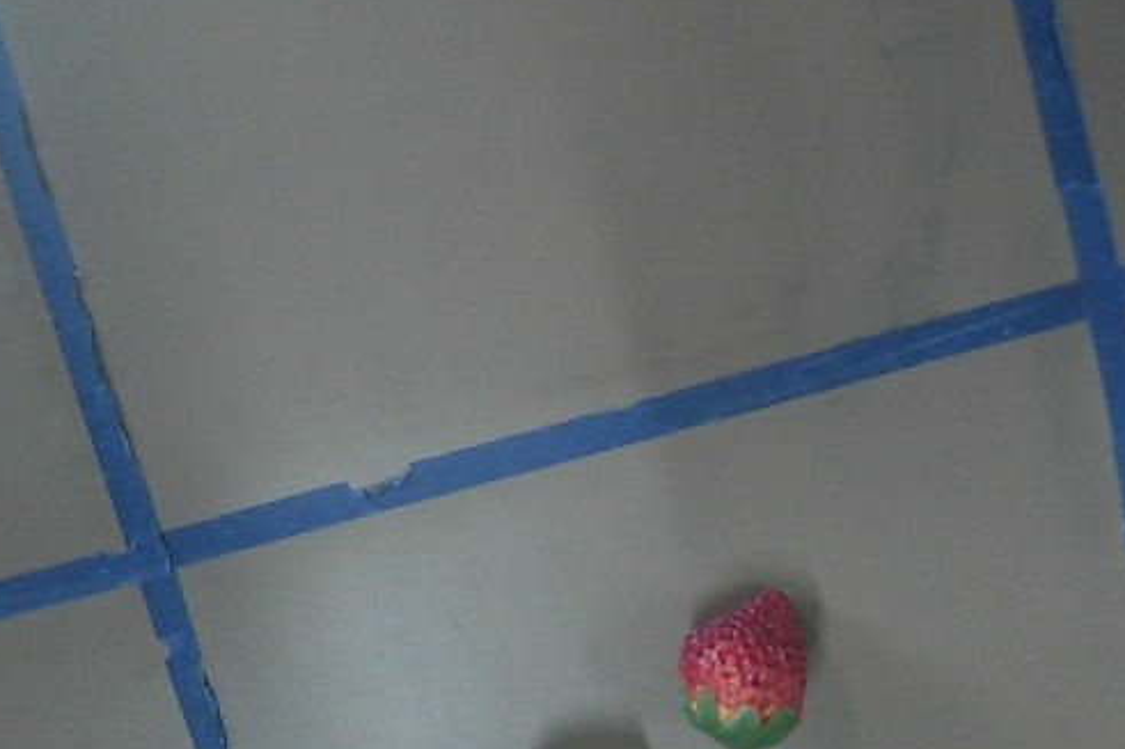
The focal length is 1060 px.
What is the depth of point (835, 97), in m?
0.252
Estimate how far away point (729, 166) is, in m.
0.254
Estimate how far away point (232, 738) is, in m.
0.275
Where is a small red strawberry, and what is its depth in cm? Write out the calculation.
Position in the image: (741, 665)
Edge pixels: (679, 671), (805, 671)
Apparent size = 805 - 679 = 126 px
Actual size ≈ 2.9 cm
Distance from the camera = focal length × actual size / apparent size = 1060 × 2.9 / 126 = 24.4 cm
